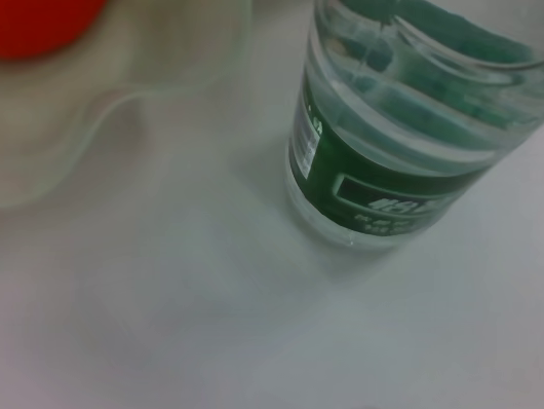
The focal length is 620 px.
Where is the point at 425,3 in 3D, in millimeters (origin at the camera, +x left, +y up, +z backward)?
(-27, 35, -113)

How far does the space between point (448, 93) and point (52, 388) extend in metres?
0.161

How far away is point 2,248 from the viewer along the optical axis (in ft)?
0.731

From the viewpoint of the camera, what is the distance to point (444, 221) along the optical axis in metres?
0.234

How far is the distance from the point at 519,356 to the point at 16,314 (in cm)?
17.6

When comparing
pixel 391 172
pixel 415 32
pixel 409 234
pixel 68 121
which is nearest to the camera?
pixel 415 32

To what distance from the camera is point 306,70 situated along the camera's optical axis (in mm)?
159

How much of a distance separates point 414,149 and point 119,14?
15.2cm

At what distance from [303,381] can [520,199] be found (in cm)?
10.6

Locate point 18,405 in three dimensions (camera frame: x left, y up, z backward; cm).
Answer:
(8.4, -6.7, -20.7)

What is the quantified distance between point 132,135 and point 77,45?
4.1 centimetres

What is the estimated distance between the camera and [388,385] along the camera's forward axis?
215 millimetres

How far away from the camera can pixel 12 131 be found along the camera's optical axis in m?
0.231

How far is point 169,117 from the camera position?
241 mm

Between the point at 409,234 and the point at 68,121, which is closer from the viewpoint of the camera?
the point at 409,234

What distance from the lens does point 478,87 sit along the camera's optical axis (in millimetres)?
120

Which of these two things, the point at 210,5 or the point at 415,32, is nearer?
the point at 415,32

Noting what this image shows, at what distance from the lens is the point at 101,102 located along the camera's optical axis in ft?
0.744

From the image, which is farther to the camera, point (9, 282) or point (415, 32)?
point (9, 282)

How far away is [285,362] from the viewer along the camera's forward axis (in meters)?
0.216

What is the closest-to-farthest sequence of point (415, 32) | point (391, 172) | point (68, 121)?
point (415, 32) < point (391, 172) < point (68, 121)

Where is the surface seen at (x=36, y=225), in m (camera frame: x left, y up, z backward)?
(0.085, -0.008, -0.226)

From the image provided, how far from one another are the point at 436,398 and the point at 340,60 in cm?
13.3
